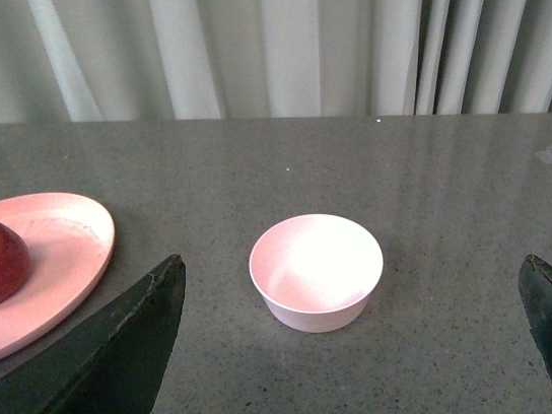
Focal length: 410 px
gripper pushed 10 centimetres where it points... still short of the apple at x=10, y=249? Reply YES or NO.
YES

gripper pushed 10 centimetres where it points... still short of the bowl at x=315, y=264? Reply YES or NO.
YES

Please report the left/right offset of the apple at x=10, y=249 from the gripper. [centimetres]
left: 29.8

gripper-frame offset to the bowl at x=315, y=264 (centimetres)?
left: 1.3; down: 21.9; forward: 24.0

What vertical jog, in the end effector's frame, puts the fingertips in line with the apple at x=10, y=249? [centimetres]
down: 17.8

